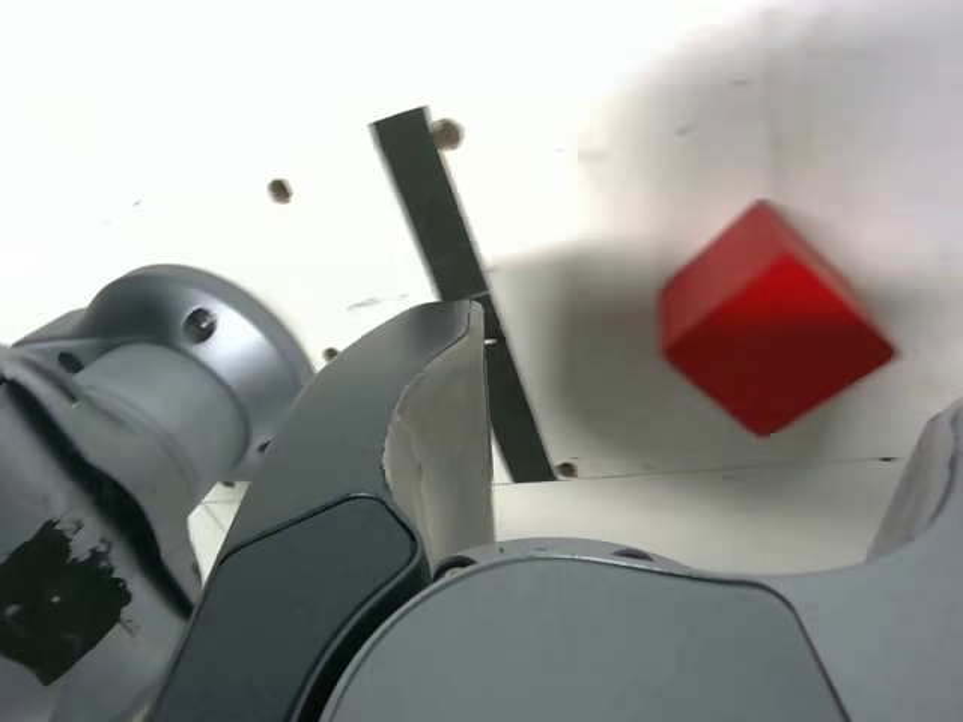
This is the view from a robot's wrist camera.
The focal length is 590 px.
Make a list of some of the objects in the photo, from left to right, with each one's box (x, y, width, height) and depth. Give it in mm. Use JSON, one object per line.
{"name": "black strip", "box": [11, 384, 183, 236], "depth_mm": 179}
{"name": "black strip", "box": [372, 108, 183, 373], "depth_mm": 185}
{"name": "red cube", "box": [659, 202, 235, 233], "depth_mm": 142}

